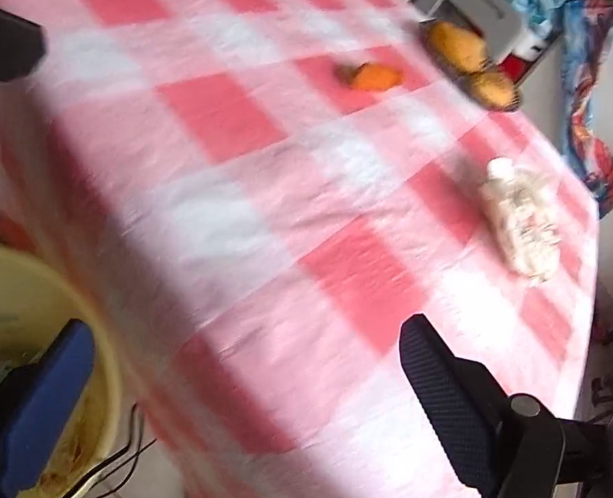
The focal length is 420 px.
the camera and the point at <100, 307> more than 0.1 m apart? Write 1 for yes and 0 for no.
1
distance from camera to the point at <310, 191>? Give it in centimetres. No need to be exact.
21 cm
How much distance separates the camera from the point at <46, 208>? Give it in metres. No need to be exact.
0.22 m
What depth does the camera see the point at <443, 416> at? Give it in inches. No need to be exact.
3 in
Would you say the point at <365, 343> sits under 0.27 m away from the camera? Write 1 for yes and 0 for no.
1
